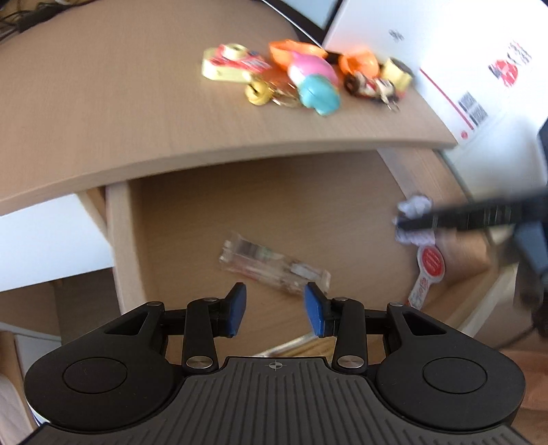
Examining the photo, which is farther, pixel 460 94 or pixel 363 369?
pixel 460 94

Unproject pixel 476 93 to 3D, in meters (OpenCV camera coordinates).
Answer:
(0.268, -0.182, 0.229)

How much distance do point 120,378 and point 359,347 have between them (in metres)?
0.067

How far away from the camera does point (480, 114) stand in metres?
0.238

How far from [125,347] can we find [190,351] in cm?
2.1

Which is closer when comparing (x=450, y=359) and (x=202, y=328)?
(x=450, y=359)

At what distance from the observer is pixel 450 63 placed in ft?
0.819

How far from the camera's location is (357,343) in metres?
0.072

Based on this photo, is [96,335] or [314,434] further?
[96,335]

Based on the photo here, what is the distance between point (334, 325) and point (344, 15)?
339mm

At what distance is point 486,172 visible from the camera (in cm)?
25.8

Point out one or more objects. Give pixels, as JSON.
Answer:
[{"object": "yellow pudding toy", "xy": [397, 72]}, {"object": "desk", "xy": [103, 119]}, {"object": "crumpled white paper", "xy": [414, 208]}, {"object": "red-and-white round tag", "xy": [430, 267]}, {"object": "doll keychain", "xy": [370, 86]}, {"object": "clear plastic packet", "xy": [274, 270]}]

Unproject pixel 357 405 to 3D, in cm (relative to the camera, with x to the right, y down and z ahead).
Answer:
(1.9, 3.9, 4.7)

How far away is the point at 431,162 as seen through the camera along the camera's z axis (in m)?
0.327

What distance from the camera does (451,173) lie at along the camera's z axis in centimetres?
31.6

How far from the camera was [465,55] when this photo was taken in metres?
0.220

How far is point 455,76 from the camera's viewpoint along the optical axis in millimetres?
251

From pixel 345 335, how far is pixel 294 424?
0.127ft
